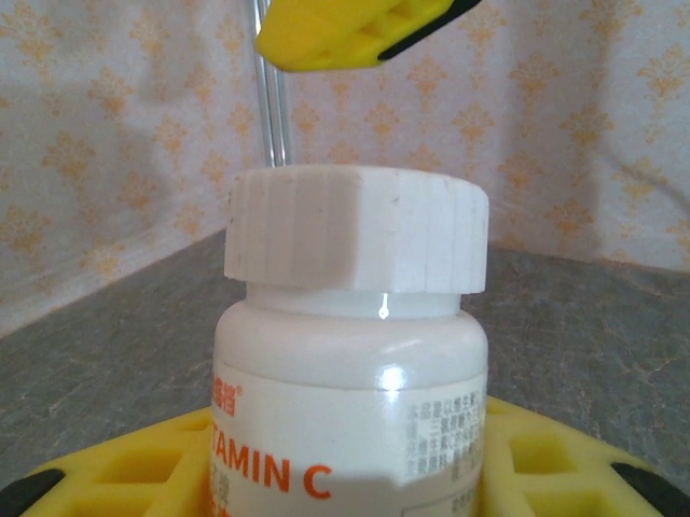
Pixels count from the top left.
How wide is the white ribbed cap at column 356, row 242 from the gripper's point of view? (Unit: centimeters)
Something like 1.6 centimeters.

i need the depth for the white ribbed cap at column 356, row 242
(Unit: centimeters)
5.6 centimeters, roughly.

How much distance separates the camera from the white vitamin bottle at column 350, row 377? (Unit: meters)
Roughly 0.054 meters from the viewpoint.

